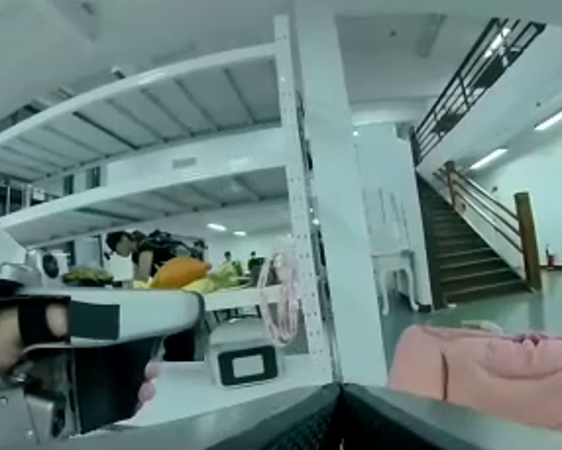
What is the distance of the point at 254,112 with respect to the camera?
5.048ft

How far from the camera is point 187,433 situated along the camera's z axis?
7.2 centimetres

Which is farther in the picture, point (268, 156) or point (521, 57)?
point (521, 57)

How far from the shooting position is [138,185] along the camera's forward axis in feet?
3.37

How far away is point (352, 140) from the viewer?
1.41 m

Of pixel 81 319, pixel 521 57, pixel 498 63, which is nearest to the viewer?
pixel 81 319

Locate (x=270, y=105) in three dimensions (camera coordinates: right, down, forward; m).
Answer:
(-0.067, -0.603, 1.465)

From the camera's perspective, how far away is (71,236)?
5.175 ft

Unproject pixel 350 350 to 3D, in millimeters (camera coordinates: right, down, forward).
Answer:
(314, 596, 1293)

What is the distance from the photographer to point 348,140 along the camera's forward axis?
140.7 centimetres

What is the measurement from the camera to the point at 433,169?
15.472ft

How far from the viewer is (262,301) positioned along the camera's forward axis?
92.0 centimetres

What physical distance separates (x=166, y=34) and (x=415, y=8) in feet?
5.46

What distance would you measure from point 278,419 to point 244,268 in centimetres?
109.4

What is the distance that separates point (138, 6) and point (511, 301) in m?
4.49

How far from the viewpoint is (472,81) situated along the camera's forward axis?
3923 millimetres

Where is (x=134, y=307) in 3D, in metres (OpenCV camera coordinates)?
(-0.080, 0.043, 0.154)

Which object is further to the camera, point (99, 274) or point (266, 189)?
point (99, 274)

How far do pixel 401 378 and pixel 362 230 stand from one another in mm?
805

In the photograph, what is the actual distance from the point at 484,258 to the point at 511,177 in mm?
1889

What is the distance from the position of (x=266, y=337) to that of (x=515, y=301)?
10.550 feet

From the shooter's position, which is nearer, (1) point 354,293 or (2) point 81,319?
(2) point 81,319

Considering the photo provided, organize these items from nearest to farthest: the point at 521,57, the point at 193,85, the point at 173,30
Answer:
the point at 193,85 → the point at 173,30 → the point at 521,57
